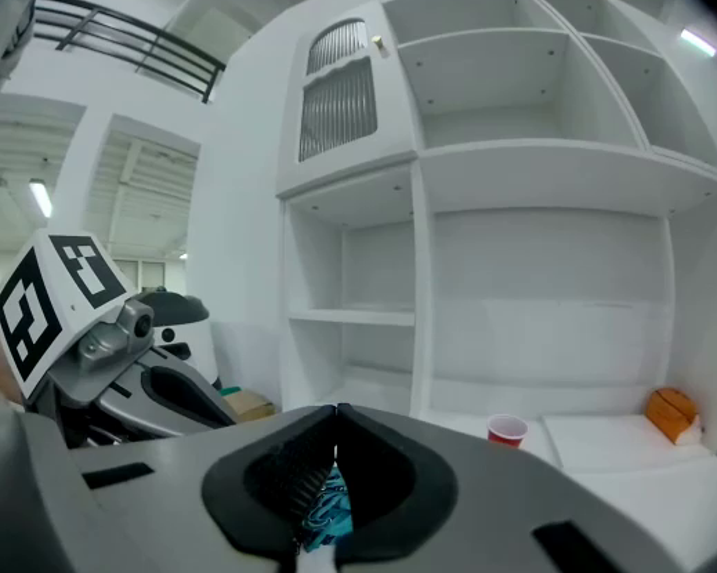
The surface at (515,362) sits 430 mm from the camera.
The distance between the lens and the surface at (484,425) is 388 mm.
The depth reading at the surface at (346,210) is 474 mm.
